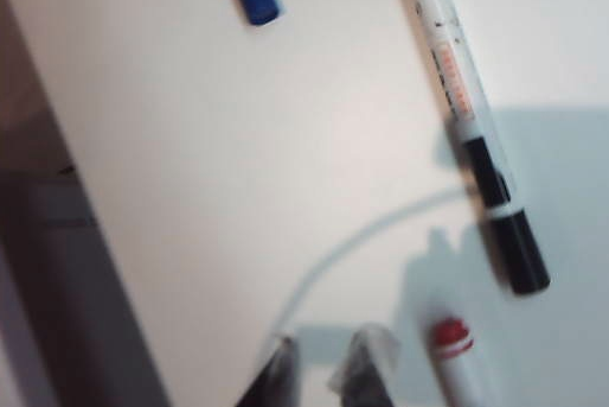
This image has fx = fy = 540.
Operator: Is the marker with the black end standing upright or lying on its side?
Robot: It is lying on its side.
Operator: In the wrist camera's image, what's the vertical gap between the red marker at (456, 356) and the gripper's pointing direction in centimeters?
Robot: 11.2 cm down.
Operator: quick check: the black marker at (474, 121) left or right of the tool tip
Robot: The black marker at (474, 121)? right.
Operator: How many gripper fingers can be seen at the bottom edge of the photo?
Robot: Two gripper fingers can be seen.
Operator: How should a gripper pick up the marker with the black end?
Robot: Close the jaws gently across the narrow width of its barrel, near the middle, so it doesn't roll or tip.
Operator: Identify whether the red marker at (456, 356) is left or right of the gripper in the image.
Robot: Hmm, right.
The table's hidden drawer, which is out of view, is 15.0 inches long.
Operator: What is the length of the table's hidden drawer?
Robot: 15.0 inches
